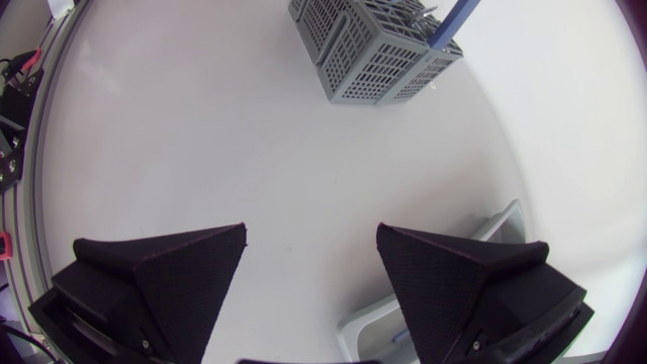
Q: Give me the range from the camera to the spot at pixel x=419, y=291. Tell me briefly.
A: It's roughly 6.2 centimeters from the lens.
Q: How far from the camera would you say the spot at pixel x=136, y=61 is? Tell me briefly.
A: It's 19.9 centimeters away.
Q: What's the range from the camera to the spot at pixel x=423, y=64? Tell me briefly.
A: Looks like 20.9 centimeters.
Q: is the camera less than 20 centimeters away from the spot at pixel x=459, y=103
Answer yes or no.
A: no
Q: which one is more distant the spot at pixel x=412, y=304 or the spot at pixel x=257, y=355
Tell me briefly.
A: That's the spot at pixel x=257, y=355.
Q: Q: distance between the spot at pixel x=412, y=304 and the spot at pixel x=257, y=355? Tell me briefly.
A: About 17.0 centimeters apart.
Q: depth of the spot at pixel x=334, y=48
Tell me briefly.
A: Looks like 22.5 centimeters.
